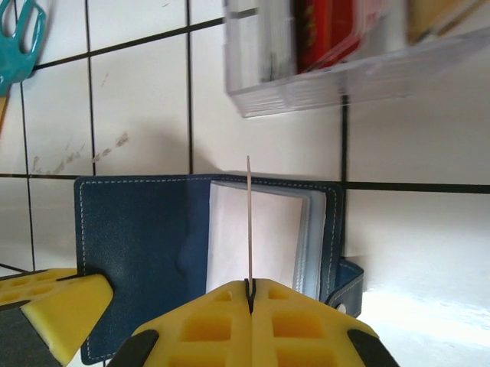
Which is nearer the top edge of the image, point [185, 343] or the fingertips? the fingertips
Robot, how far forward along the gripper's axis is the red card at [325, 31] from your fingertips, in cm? about 5.9 cm
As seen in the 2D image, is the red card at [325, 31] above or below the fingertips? above
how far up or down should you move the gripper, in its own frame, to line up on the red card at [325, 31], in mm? 74 mm up
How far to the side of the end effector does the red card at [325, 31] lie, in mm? 28 mm right
